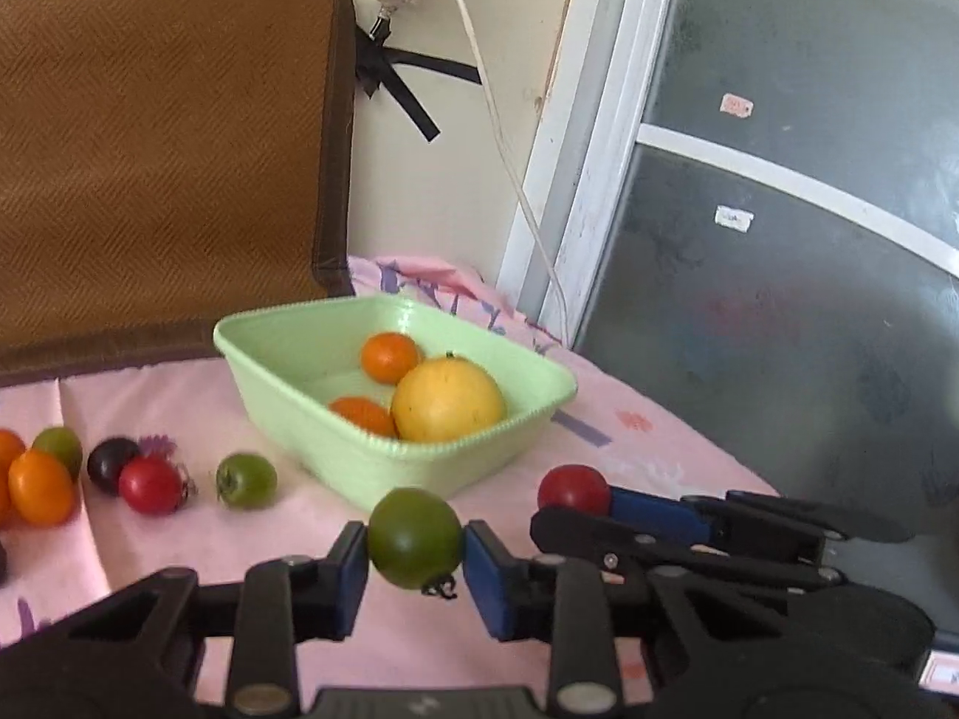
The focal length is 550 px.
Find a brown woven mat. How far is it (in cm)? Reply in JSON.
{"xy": [129, 157], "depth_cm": 35.5}
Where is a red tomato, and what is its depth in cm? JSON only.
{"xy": [151, 483], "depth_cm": 21.8}
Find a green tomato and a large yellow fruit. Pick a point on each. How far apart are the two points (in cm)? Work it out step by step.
Green tomato: pixel (413, 537), depth ≈ 14.2 cm
Large yellow fruit: pixel (447, 397), depth ≈ 28.5 cm
Gap in the image plane ≈ 4.2 cm
Depth gap = 28.5 − 14.2 = 14.3 cm
Straight-line distance = √(gap in the image plane² + depth gap²) = √(4.2² + 14.3²) = 14.9 cm
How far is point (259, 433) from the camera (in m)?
0.31
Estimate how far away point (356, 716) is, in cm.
5.6
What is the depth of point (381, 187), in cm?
53.5
